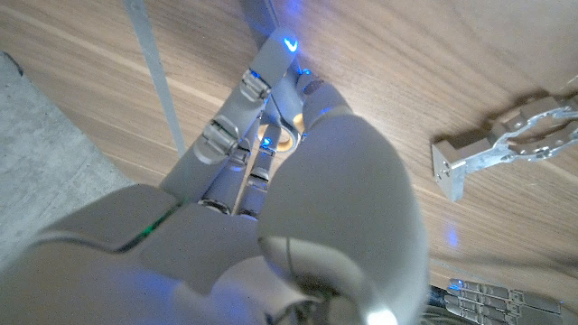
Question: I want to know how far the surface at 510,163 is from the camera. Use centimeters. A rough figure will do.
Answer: 21

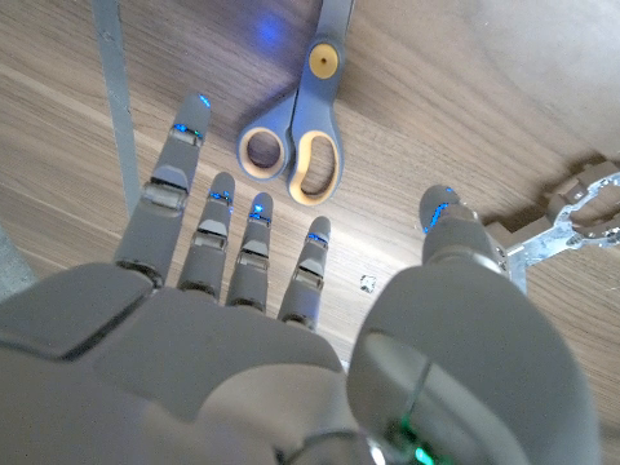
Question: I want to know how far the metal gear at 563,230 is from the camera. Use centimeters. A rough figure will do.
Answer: 20

